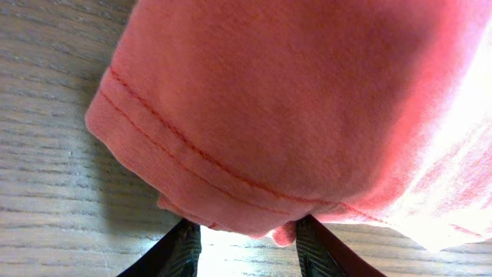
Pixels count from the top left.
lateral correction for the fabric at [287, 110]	Right.
